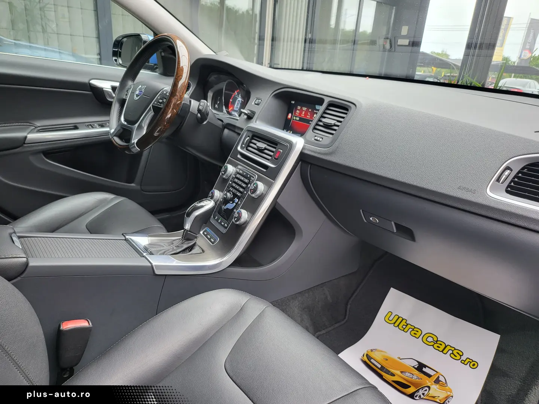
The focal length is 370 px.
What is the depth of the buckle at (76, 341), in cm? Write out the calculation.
Edges: (72, 319), (72, 368)
True size ≈ 8.4 cm
Size in pixels = 368 - 319 = 49 px
Depth = focal length * true size / size in pixels = 370 * 8.4 / 49 = 63.4 cm
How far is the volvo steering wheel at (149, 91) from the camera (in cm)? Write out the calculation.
Edges: (177, 37), (124, 151)
True size ≈ 38.3 cm
Size in pixels = sqrt((177 - 124)^2 + (151 - 37)^2) = 126 px
Depth = focal length * true size / size in pixels = 370 * 38.3 / 126 = 112.5 cm
